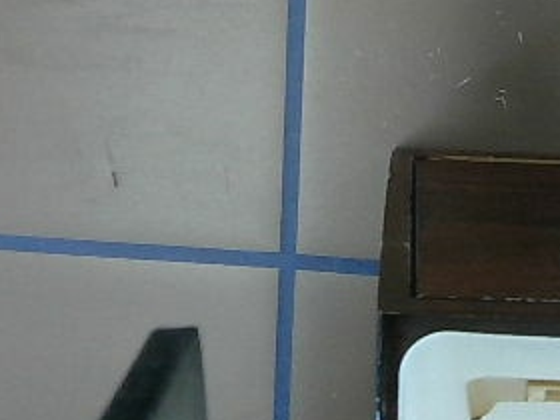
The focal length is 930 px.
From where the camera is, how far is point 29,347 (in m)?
0.589

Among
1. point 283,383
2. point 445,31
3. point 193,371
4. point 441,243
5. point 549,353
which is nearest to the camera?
point 193,371

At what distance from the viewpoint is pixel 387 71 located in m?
0.510

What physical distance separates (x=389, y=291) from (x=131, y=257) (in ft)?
0.805

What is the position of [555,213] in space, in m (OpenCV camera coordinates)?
(0.132, 0.002, 0.437)

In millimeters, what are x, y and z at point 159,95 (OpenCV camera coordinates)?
(-68, -65, 532)

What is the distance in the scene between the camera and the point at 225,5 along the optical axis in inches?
20.13

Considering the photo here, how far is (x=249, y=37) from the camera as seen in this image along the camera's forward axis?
0.514 m

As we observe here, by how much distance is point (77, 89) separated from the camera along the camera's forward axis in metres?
0.537

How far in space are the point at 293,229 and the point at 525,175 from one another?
139 mm

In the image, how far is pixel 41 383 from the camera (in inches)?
23.41

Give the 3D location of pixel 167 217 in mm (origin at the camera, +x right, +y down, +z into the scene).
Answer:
(-64, 3, 552)

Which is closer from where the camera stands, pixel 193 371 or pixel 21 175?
pixel 193 371

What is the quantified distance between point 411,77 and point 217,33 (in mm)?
110

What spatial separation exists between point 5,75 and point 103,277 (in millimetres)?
129

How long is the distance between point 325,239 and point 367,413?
0.368 ft

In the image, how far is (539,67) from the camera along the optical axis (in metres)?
0.496

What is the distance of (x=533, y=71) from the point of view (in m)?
0.498

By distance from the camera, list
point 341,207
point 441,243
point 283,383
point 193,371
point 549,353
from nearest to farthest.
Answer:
point 193,371
point 549,353
point 441,243
point 341,207
point 283,383

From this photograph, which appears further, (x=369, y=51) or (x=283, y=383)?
(x=283, y=383)

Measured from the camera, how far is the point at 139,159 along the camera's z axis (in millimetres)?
544

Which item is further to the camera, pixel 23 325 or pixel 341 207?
pixel 23 325

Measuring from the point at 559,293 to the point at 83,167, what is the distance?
0.297 m
